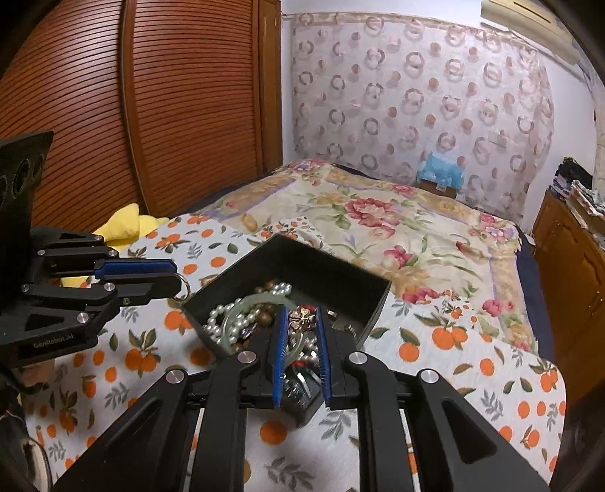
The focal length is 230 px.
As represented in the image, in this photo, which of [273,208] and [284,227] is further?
[273,208]

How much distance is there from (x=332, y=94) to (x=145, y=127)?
5.313 ft

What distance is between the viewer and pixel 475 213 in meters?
0.973

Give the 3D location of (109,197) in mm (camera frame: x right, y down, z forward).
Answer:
(-722, -218, 633)

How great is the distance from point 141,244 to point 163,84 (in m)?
0.729

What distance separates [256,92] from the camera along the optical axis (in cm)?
100.8

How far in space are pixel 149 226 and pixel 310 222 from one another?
0.578 meters

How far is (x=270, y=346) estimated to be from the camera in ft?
0.280

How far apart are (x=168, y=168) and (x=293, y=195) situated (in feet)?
1.892

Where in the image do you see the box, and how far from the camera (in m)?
(329,276), 0.222 m

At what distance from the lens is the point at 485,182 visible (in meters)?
1.354

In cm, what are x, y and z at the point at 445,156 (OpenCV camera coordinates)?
(114.5, -78.8, 147.8)

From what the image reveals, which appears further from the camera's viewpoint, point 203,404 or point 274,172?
point 274,172

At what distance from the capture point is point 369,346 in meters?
0.200

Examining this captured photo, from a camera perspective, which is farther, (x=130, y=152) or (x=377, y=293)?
(x=130, y=152)

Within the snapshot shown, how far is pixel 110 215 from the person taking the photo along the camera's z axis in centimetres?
66.5

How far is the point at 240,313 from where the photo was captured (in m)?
0.199

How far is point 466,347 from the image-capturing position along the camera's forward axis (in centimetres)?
18.1
